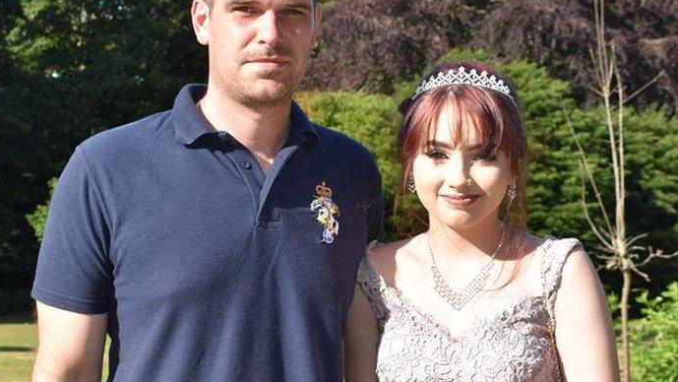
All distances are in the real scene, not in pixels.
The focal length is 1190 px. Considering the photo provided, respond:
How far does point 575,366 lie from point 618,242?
20.4 feet

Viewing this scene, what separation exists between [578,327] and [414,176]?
508 mm

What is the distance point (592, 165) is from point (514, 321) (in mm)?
19142

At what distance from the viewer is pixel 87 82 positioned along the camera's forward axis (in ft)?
91.5

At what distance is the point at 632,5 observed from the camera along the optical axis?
25.5m

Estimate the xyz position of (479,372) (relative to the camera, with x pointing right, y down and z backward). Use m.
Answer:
(0.31, 0.40, -2.66)

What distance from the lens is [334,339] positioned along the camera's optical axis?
2.56 metres

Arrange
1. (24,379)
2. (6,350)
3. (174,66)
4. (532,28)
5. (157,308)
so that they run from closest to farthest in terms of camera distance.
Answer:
(157,308), (24,379), (6,350), (532,28), (174,66)

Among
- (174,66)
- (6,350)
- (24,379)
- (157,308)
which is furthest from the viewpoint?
(174,66)

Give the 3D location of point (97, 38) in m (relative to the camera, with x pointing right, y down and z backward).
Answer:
(-5.93, -3.74, -29.15)

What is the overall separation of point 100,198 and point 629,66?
23.4 m

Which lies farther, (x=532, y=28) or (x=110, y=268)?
(x=532, y=28)

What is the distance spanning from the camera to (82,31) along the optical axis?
29.4 metres

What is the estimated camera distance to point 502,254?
2.80 metres

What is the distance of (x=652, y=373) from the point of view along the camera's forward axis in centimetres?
896

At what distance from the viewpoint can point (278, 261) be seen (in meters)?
2.48

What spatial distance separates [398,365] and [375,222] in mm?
405

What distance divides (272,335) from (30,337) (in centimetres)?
1895

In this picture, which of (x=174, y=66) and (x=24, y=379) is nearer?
(x=24, y=379)

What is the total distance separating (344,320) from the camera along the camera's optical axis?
275 centimetres

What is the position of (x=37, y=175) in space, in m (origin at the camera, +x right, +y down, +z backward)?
(-7.51, -0.38, -29.58)

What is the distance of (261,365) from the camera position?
8.01 feet

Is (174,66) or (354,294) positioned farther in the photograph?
(174,66)
